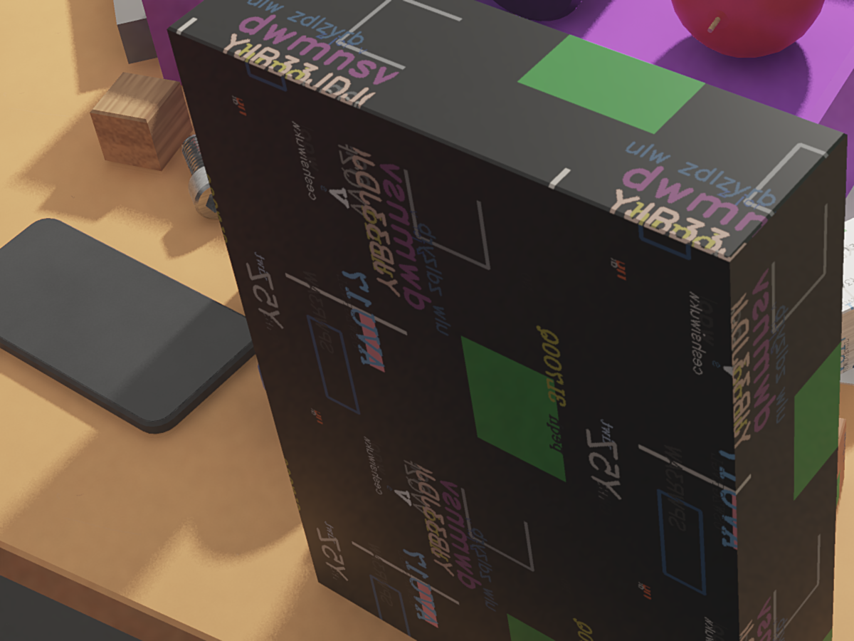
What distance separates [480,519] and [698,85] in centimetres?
19.4

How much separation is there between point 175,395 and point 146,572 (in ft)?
0.31

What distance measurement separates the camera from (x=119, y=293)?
3.056ft

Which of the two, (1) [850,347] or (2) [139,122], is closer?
(1) [850,347]

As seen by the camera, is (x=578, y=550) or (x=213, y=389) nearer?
(x=578, y=550)

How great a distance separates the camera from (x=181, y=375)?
0.89 metres

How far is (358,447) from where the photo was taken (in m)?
0.70

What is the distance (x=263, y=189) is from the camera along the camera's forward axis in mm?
625

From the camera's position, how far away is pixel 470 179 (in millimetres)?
546

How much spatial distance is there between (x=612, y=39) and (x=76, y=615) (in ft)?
2.75

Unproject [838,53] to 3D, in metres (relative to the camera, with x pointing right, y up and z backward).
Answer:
(0.215, 0.139, -0.999)

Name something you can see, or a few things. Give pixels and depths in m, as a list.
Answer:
- cube (141, 121): 0.985 m

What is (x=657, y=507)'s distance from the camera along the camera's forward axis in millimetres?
590

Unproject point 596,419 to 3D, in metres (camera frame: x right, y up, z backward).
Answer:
(0.052, -0.030, -0.582)

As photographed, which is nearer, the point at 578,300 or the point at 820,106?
the point at 578,300

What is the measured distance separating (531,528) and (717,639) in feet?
0.24

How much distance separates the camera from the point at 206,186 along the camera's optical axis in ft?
3.14

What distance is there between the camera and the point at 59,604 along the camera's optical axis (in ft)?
5.44
